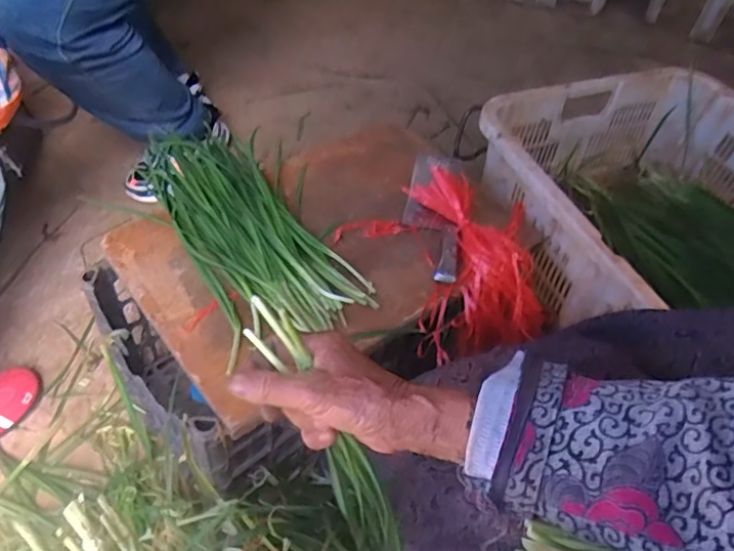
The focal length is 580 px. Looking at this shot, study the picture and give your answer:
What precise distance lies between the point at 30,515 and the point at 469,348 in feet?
2.138

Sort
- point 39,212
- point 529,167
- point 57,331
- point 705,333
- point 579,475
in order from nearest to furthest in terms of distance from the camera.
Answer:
1. point 579,475
2. point 705,333
3. point 529,167
4. point 57,331
5. point 39,212

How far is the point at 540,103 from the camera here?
1.003 m

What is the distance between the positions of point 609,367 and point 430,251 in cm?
38.0

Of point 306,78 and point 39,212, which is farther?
point 306,78

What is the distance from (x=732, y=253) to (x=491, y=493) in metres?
0.802

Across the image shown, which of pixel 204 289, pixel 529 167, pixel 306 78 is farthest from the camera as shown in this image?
pixel 306 78

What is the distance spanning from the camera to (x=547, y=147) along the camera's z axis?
1104 millimetres

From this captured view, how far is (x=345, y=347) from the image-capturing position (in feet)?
1.357

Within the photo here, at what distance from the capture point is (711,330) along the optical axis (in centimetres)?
50.2

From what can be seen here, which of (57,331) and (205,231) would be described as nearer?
(205,231)

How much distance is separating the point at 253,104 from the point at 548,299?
1.014 meters

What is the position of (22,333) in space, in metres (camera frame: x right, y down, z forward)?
(-0.612, 0.103, 1.024)

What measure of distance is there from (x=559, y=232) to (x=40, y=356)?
885 mm

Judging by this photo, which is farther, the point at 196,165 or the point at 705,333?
the point at 196,165

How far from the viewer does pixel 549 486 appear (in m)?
0.345

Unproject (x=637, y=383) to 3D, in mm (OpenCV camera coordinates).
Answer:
(180, 72, 385)

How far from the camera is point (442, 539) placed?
436mm

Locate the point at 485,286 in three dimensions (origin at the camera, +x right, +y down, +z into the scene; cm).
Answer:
(16.0, 1.4, 77.7)

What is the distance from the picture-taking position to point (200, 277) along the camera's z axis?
74.2 centimetres

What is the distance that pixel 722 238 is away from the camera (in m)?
0.980

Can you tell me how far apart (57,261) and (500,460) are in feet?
3.481

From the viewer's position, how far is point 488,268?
0.780m
